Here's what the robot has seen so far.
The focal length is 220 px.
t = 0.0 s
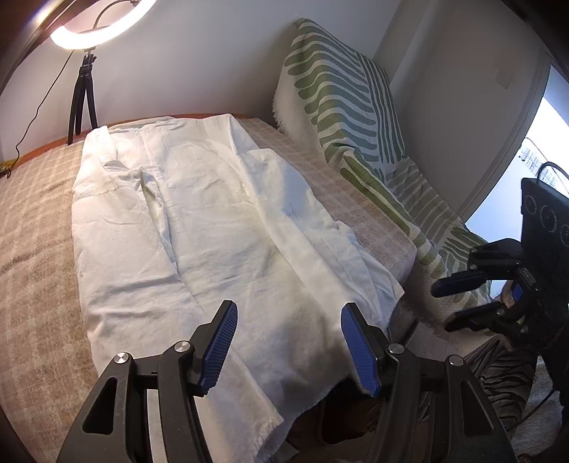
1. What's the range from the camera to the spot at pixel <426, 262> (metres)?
The spot at pixel <426, 262> has a depth from the camera of 0.404 m.
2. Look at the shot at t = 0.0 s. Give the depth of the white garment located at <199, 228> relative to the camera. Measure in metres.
Judging by eye, the white garment located at <199, 228> is 0.226 m from the camera.
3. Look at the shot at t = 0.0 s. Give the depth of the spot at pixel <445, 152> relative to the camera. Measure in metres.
The spot at pixel <445, 152> has a depth from the camera of 0.899 m.
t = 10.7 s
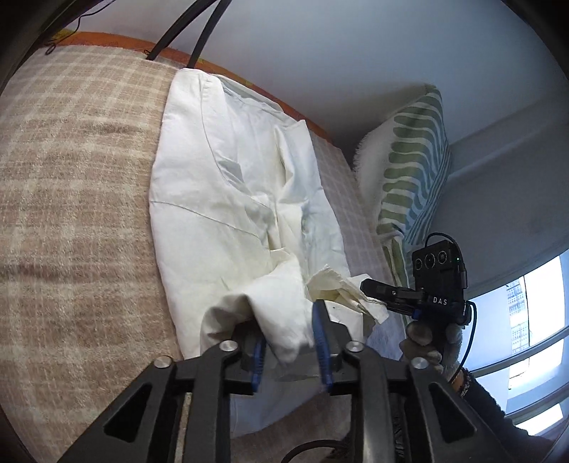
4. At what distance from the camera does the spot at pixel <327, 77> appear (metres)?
The spot at pixel <327, 77> is at a depth of 0.409 m.
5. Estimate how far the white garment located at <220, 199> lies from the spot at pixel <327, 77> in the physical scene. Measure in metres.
The Euclidean distance from the spot at pixel <327, 77> to the white garment located at <220, 199> measures 0.466 m.
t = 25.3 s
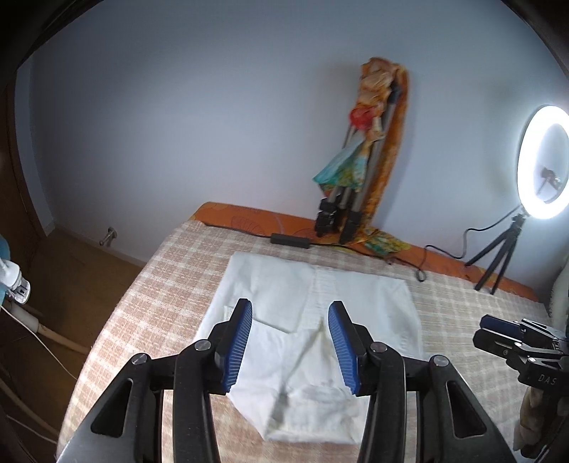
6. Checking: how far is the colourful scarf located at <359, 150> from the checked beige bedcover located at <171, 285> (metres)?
Measured point to point, the colourful scarf located at <359, 150> and the checked beige bedcover located at <171, 285> are 0.348 m apart.
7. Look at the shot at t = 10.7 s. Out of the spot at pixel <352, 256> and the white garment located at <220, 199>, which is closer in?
Out of the spot at pixel <352, 256> and the white garment located at <220, 199>, closest to the camera is the white garment located at <220, 199>.
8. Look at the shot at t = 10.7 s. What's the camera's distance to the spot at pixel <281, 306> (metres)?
The z-distance from the camera to the spot at pixel <281, 306> is 0.093 m.
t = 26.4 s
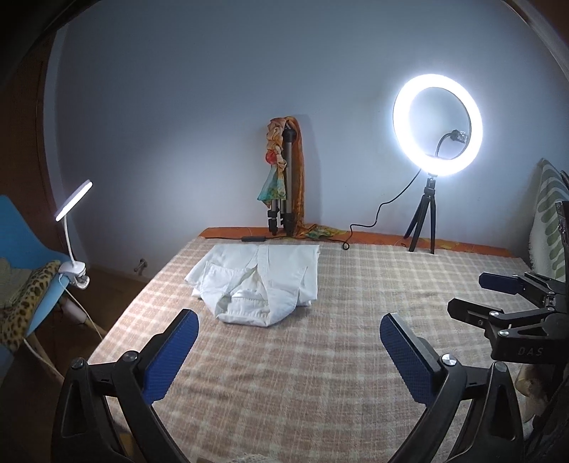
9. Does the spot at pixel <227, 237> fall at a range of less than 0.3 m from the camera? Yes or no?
no
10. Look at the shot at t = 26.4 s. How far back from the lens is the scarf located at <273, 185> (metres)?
From where the picture was taken, the scarf located at <273, 185> is about 0.557 m away.
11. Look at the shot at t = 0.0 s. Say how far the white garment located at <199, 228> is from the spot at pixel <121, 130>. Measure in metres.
In the real scene, the white garment located at <199, 228> and the spot at pixel <121, 130> are separated by 0.335 m, point to point.
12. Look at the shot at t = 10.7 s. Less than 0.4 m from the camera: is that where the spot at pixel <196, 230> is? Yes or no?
yes
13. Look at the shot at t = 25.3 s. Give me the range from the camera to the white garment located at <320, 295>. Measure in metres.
The range from the camera to the white garment located at <320, 295> is 0.319 m.
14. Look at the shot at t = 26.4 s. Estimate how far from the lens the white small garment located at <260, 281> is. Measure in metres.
The white small garment located at <260, 281> appears at a camera distance of 0.419 m.
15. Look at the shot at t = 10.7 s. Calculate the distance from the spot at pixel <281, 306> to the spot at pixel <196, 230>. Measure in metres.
The spot at pixel <281, 306> and the spot at pixel <196, 230> sit about 0.097 m from each other.
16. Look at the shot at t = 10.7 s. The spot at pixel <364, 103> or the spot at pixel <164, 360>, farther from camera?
Comparing the spot at pixel <164, 360> and the spot at pixel <364, 103>, the more distant object is the spot at pixel <364, 103>.
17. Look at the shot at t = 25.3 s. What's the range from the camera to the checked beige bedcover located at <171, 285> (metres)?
The checked beige bedcover located at <171, 285> lies at roughly 0.296 m from the camera.
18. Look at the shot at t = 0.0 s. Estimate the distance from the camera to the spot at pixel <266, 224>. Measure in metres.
Judging by eye, the spot at pixel <266, 224> is 0.261 m from the camera.
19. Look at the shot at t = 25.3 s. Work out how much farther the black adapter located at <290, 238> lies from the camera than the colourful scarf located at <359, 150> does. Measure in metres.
From the viewpoint, the black adapter located at <290, 238> is farther than the colourful scarf located at <359, 150> by approximately 0.112 m.
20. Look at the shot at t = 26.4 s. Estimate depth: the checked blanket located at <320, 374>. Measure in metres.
The checked blanket located at <320, 374> appears at a camera distance of 0.279 m.
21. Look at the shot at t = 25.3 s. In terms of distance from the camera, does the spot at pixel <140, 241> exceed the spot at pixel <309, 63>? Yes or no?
yes
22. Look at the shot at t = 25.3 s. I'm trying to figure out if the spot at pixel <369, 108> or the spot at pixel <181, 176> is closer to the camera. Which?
The nearer to the camera, of the spot at pixel <369, 108> and the spot at pixel <181, 176>, is the spot at pixel <369, 108>.
